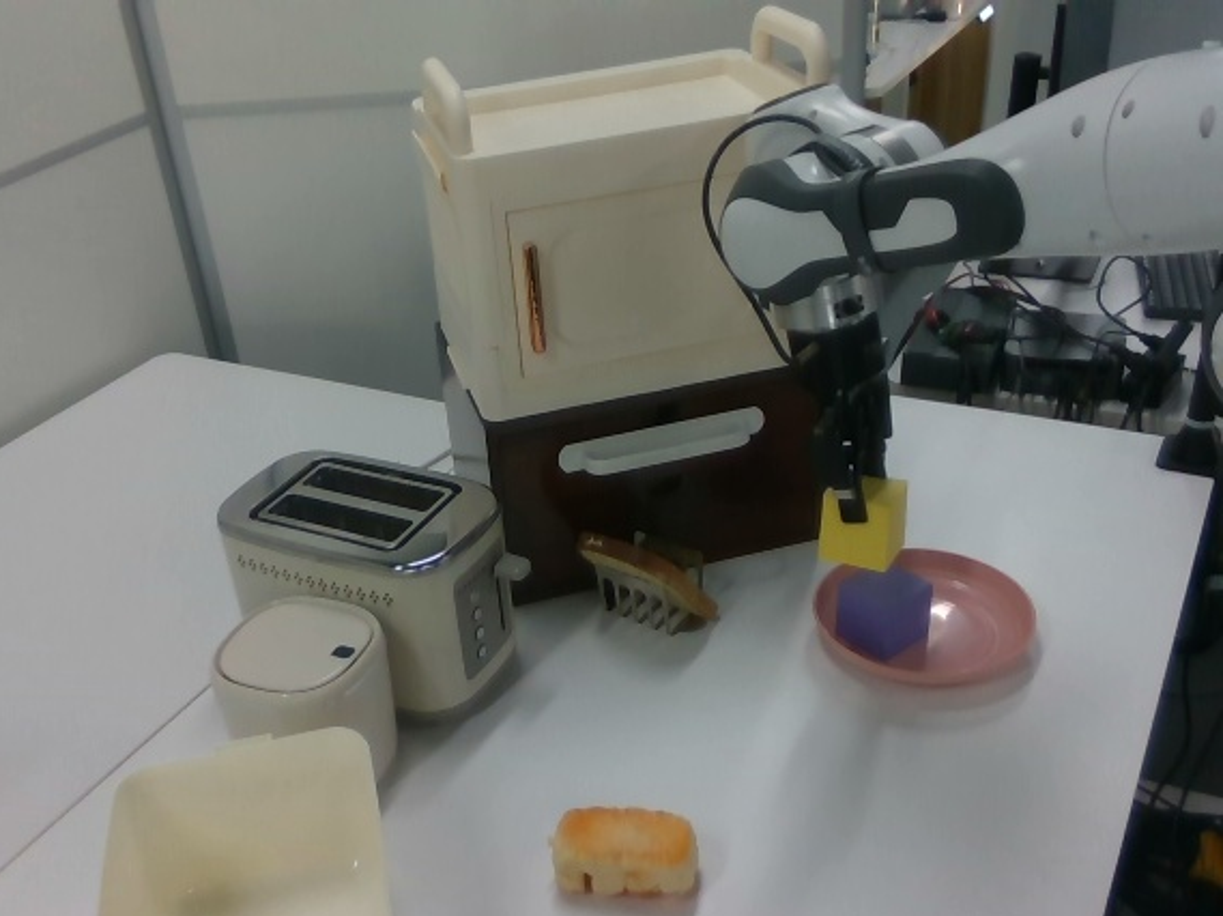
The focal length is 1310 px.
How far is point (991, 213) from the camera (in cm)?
77.1
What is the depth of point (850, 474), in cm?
109.1
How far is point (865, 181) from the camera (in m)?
0.836
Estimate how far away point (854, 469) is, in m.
1.105
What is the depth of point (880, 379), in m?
1.156
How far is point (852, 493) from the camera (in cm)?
111.4
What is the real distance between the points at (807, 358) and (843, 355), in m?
0.031
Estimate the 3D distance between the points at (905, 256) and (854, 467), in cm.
30.1
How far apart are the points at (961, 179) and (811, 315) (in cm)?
28.2
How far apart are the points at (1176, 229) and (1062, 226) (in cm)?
6.8
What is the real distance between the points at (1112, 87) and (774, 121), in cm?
31.2
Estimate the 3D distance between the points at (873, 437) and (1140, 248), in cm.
41.5
